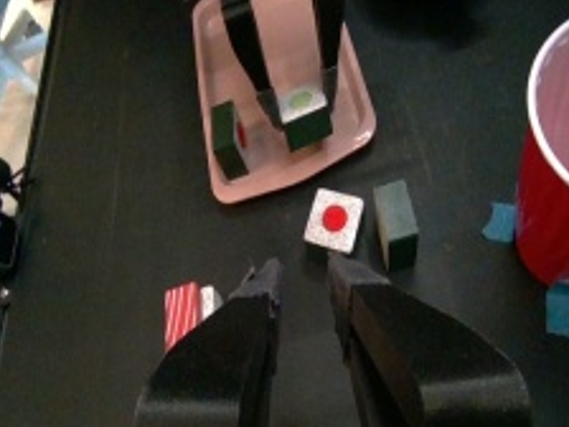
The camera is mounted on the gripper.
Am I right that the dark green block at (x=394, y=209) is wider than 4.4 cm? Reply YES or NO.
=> NO
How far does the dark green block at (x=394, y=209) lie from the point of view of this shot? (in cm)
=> Roughly 28.2 cm
